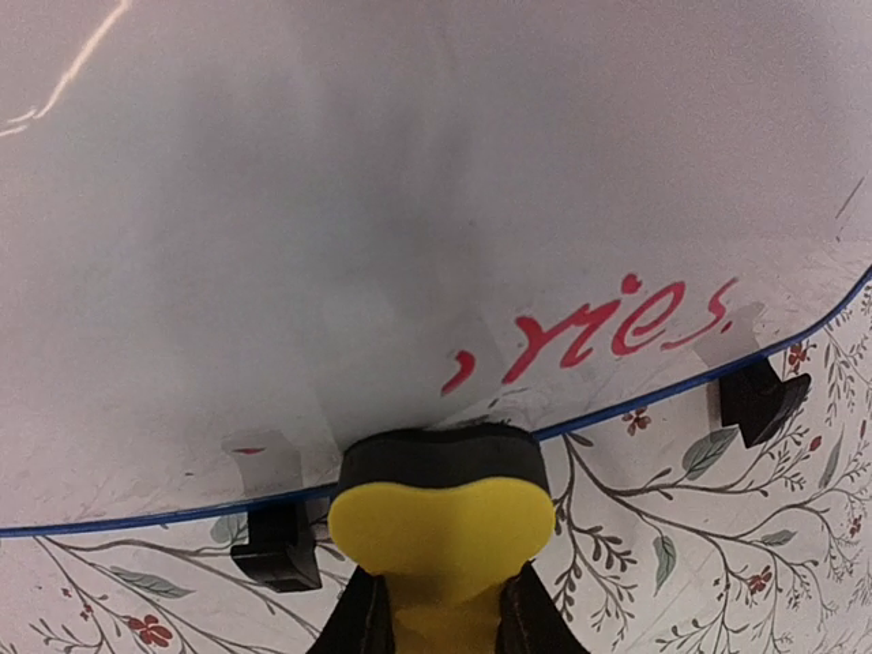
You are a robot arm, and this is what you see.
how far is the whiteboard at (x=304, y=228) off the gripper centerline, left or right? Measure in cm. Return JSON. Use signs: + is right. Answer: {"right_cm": -1.5}
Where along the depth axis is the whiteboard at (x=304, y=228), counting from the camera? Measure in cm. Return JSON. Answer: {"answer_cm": 4.6}
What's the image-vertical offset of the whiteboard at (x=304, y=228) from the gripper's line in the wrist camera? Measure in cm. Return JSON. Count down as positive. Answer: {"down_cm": -7.7}
